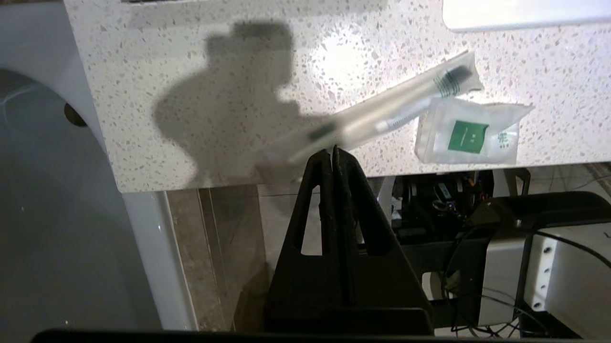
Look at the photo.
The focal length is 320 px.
Input: Sanity check: how long is the sachet at (469, 136) really?
Output: 8.8 centimeters
Input: Am I right that the sachet at (469, 136) is wider than 3.9 centimeters? Yes or no?
Output: yes
Input: Tell me how far it is between the sachet at (469, 136) and the stick at (395, 106).
Output: 6.8 centimeters
Input: How far does the camera sit from the sachet at (469, 136)?
Output: 27.3 centimeters
